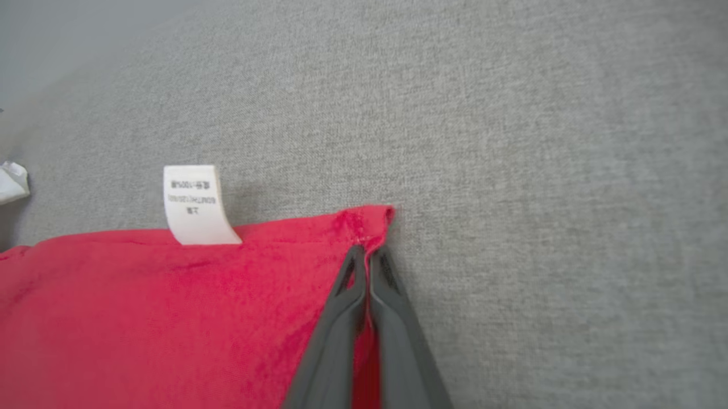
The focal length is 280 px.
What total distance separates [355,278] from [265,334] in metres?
0.04

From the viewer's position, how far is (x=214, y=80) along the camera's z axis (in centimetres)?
16.7

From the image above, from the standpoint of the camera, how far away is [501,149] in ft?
0.32

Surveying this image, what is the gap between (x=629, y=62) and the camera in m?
0.10

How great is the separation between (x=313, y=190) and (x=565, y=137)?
92 mm

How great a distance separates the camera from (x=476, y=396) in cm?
7.6

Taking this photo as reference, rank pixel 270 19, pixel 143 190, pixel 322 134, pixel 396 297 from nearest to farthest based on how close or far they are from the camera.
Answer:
pixel 396 297
pixel 322 134
pixel 143 190
pixel 270 19

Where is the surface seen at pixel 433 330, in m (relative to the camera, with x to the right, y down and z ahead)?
(0.021, 0.038, 0.084)

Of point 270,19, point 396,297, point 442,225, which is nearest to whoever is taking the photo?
point 396,297

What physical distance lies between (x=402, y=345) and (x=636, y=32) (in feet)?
0.46

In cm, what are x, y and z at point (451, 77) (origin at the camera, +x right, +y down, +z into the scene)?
(3.7, -5.2, 11.5)

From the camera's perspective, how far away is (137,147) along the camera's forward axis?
0.17 m

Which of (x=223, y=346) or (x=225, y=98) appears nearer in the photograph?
(x=223, y=346)

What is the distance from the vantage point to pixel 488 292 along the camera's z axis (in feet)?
0.27

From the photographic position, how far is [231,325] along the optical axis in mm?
99

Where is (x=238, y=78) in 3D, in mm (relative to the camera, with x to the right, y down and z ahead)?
(-71, -72, 160)

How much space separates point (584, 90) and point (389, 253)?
9.0 cm

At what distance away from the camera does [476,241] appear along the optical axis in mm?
89

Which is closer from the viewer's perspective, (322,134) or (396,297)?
(396,297)

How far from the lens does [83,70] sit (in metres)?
0.26

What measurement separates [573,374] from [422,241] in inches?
2.07

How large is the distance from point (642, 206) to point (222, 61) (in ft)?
0.70

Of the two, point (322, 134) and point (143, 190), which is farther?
point (143, 190)
